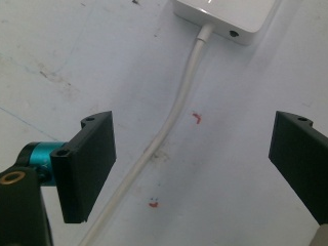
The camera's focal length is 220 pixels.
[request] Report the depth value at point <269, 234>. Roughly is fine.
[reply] 202 mm.
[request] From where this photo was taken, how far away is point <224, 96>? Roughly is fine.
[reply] 212 mm.
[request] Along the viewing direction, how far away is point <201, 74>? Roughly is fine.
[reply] 216 mm.
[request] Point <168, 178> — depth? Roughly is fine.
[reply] 219 mm.
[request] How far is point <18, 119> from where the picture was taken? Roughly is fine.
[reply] 250 mm.
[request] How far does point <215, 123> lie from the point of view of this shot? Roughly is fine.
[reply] 213 mm.
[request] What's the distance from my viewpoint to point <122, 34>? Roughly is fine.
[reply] 231 mm.
